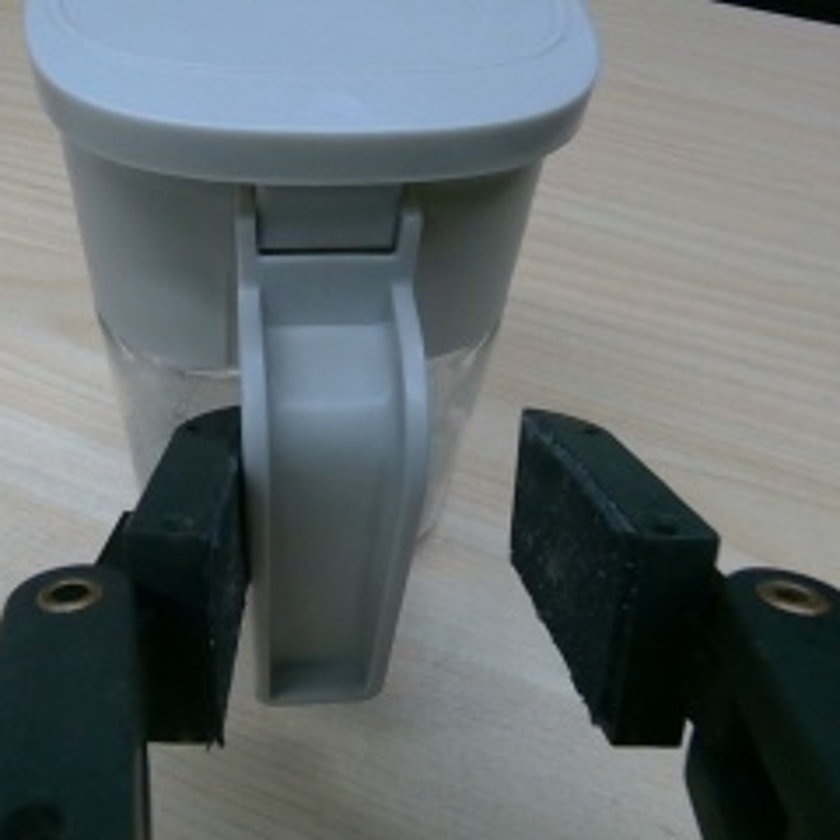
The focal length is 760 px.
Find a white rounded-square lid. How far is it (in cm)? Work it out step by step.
Position in the image: (257, 92)
Edges: (43, 92), (586, 92)
Size in the image = 586 − 43 = 543 px
Real size ≈ 6.8 cm
Depth = focal length × real size ÷ size in the image = 760 × 6.8 ÷ 543 = 9.5 cm
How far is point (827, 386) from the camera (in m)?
0.222
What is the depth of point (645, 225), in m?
0.269
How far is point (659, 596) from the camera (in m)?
0.071
